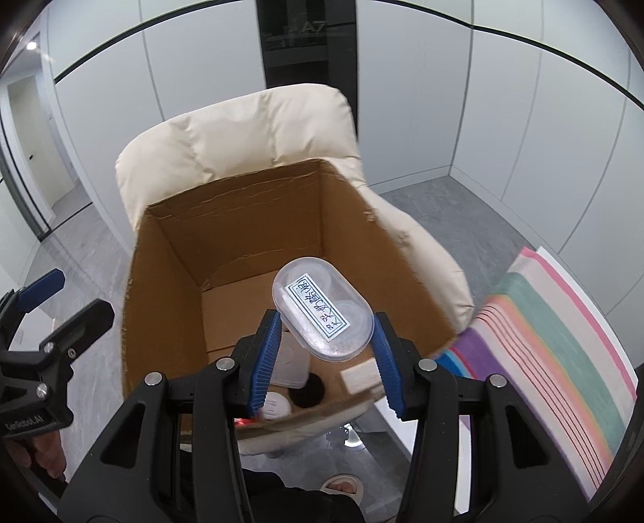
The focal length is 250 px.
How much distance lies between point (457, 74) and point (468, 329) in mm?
1325

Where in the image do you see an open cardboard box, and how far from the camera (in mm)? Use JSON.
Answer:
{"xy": [169, 258], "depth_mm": 328}

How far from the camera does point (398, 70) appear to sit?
2.712ft

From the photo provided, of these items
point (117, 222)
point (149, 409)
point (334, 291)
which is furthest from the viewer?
point (117, 222)

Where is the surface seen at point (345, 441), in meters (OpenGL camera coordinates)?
(0.068, -0.549, -0.571)

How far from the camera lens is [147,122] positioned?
59.0 centimetres

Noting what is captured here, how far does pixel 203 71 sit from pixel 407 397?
908 mm

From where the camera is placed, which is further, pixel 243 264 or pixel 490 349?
pixel 243 264

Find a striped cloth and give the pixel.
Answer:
[556,342]

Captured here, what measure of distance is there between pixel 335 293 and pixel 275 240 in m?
0.327

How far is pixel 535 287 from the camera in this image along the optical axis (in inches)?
14.17

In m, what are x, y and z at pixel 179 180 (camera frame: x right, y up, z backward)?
(-0.272, 0.139, -0.402)

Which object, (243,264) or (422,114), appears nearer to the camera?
(243,264)

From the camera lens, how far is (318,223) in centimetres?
43.1

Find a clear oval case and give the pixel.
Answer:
(322, 308)

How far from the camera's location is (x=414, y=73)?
2.816 feet

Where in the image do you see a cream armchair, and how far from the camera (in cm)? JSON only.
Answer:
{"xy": [242, 133], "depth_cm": 43.4}

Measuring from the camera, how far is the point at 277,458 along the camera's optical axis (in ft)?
1.763

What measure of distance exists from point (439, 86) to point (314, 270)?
133.3 cm

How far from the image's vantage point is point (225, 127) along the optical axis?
16.44 inches

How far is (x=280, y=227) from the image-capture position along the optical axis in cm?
41.1
